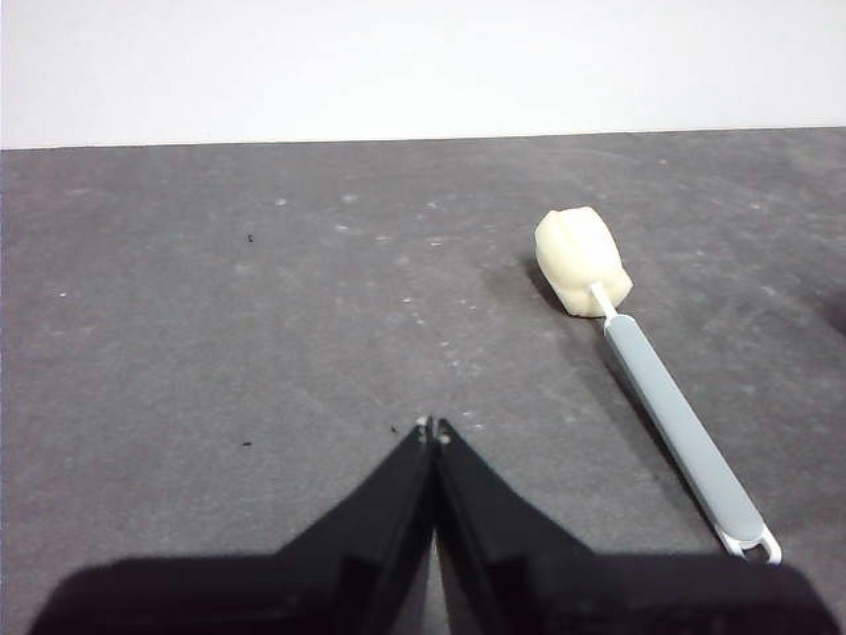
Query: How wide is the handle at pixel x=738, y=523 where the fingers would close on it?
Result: 1.9 cm
